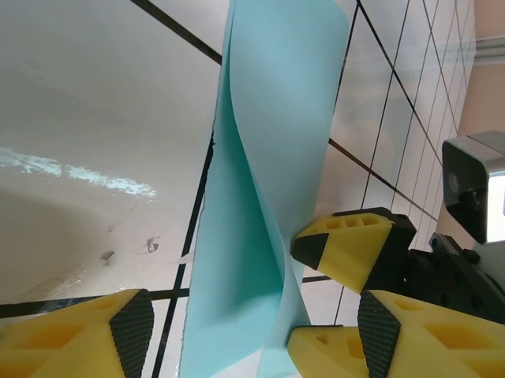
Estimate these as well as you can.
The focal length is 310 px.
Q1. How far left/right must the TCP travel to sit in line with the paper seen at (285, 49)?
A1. right: 1.6 cm

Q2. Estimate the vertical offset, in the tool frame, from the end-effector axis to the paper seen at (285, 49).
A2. up: 6.7 cm

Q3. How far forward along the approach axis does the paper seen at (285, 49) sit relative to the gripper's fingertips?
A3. 11.0 cm

